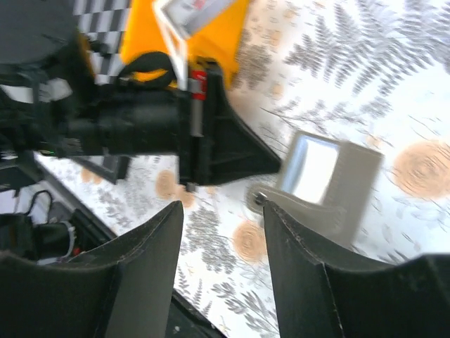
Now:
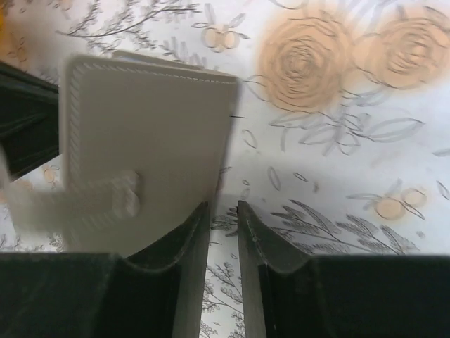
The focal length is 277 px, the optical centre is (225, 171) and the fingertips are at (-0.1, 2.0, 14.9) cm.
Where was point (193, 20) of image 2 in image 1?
[360, 128]
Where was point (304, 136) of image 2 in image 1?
[417, 213]
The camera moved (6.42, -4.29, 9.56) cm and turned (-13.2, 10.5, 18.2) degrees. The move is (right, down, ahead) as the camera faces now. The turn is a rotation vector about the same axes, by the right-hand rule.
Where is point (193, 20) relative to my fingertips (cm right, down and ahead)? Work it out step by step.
Same point in image 1: (360, 128)
Lens distortion: small
Corrected for the turn = (360, 128) rotated by (13.2, -10.5, -18.2) degrees = (280, 31)
Shift in x = 280 - 193 = 87 px
Pixels from centre = 280 - 225 = 55 px
Depth = (focal length * move right - pixels from centre * move ahead) / shift = (277 * 6.42 - 55 * 9.56) / 87 = (1778.34 - 525.8) / 87 = 1252.54 / 87 = 14.4 cm
Right of the camera ≈ -1.7 cm
Down from the camera ≈ -8.0 cm
From the fingertips = (right, down, depth) - fingertips = (-1.7, -8.0, 14.4) - (-0.1, 2.0, 14.9) = (-1.6, -10.0, -0.5) cm
Between the fingers? no
